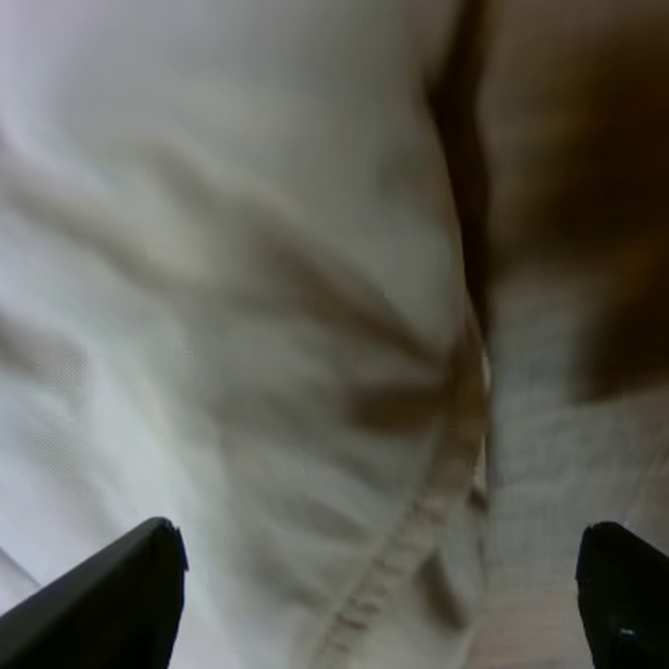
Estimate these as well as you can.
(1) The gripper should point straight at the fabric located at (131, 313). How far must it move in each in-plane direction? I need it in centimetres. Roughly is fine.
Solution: 5 cm to the left and 2 cm up
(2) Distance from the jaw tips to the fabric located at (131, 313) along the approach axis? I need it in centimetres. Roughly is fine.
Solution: 4 cm
